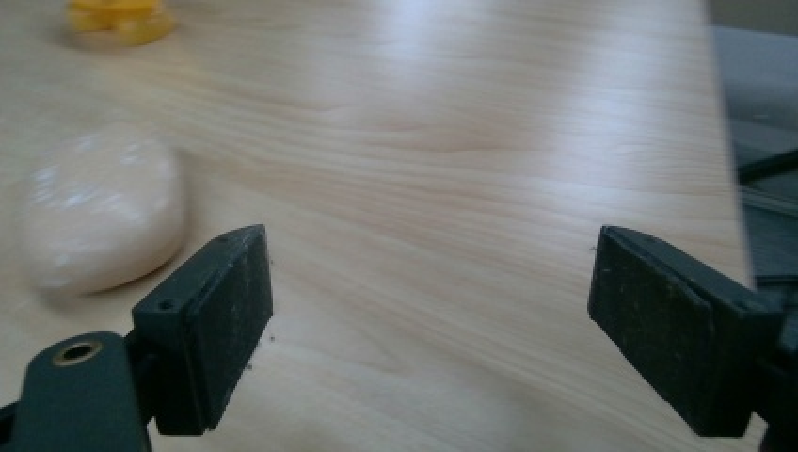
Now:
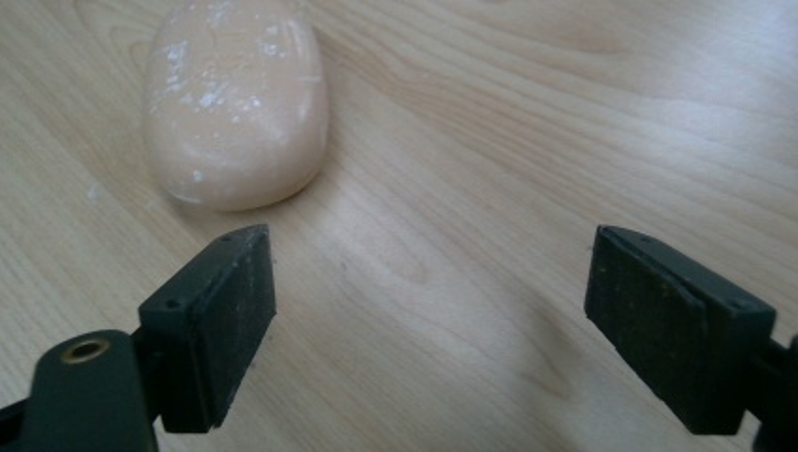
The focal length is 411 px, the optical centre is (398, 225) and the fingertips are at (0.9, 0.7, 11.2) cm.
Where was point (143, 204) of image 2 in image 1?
[11, 308]
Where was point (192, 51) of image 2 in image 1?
[61, 171]
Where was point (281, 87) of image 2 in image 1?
[138, 183]
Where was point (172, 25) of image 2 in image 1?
[45, 156]
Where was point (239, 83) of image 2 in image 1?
[101, 186]
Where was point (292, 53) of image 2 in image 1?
[149, 160]
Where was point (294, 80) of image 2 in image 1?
[150, 177]
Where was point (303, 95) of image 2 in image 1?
[159, 186]
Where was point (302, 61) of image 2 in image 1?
[158, 164]
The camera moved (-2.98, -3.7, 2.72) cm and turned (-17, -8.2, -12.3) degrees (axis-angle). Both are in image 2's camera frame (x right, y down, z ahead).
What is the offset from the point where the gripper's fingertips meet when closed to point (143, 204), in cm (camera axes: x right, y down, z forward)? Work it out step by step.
In image 1: (11, 308)
Lens distortion: small
Corrected for the turn = (11, 308) rotated by (17, 8.2, 12.3) degrees = (110, 113)
Parallax in y = 113 - 204 = -91 px
Pixels from centre = 113 - 225 = -112 px
Depth = (focal length * move down - pixels from centre * move ahead) / parallax = (411 * (-3.7) - (-112) * 2.72) / (-91) = (-1520.7 - (-304.64)) / (-91) = -1216.06 / (-91) = 13.4 cm
Right of the camera = (x - centre x) * depth / focal length = (143 - 398) * 13.4 / 411 = -8.3 cm
Down from the camera = (y - centre y) * depth / focal length = (204 - 225) * 13.4 / 411 = -0.7 cm
Offset = (right, down, depth) - fingertips = (-8.3, -0.7, 13.4) - (0.9, 0.7, 11.2) = (-9.2, -1.4, 2.2) cm
If I closed now, would that point be between the fingertips? no
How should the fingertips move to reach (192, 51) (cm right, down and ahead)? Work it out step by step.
In image 1: (61, 171)
Lens distortion: small
Corrected for the turn = (61, 171) rotated by (17, 8.2, 12.3) degrees = (151, -17)
Parallax in y = -17 - 51 = -68 px
Pixels from centre = -17 - 225 = -242 px
Depth = (focal length * move down - pixels from centre * move ahead) / parallax = (411 * (-3.7) - (-242) * 2.72) / (-68) = (-1520.7 - (-658.24)) / (-68) = -862.46 / (-68) = 12.7 cm
Right of the camera = (x - centre x) * depth / focal length = (192 - 398) * 12.7 / 411 = -6.4 cm
Down from the camera = (y - centre y) * depth / focal length = (51 - 225) * 12.7 / 411 = -5.4 cm
Offset = (right, down, depth) - fingertips = (-6.4, -5.4, 12.7) - (0.9, 0.7, 11.2) = (-7.3, -6.1, 1.5) cm
If I closed now, would that point be between the fingertips? no
